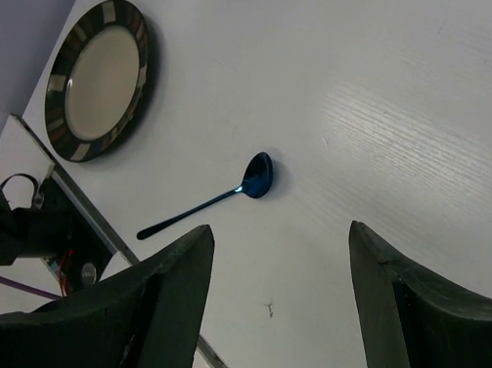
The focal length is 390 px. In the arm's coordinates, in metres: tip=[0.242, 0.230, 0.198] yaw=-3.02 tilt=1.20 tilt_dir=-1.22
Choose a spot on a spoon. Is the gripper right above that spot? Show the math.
Spoon: pixel (258, 174)
Going straight down, the gripper lands at: (403, 256)
Offset right in the image ≈ -0.122 m
Offset up in the image ≈ 0.079 m
Image right, in the arm's axes = (cos(yaw), sin(yaw)) = (cos(-3.02), sin(-3.02)) = (-0.993, -0.121)
Image up, in the arm's axes = (-sin(yaw), cos(yaw)) = (0.121, -0.993)
Move = offset right × image right + offset up × image up = -0.122 × (-0.993, -0.121) + 0.079 × (0.121, -0.993) = (0.131, -0.064) m
Target = tip + move = (0.242, 0.230) + (0.131, -0.064) = (0.373, 0.166) m
Distance to move = √(0.131² + (-0.064)²) = 0.146 m
Lined up (within 0.02 m)? 0.146 ≥ 0.02, so no
